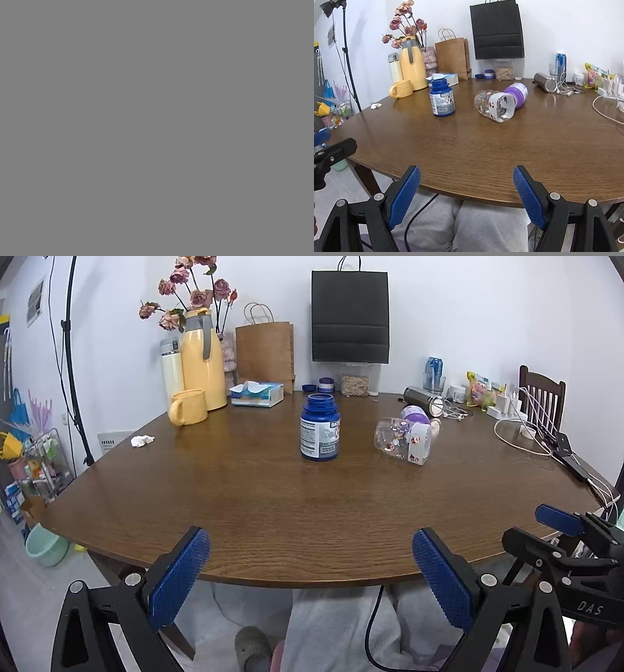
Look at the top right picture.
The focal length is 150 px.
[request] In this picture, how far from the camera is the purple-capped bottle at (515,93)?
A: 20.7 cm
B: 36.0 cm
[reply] B
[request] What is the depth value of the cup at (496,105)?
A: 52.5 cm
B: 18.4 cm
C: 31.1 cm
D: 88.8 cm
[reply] C
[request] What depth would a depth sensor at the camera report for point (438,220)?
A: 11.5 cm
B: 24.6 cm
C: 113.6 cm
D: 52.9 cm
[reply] B
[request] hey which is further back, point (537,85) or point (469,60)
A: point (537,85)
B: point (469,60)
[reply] B
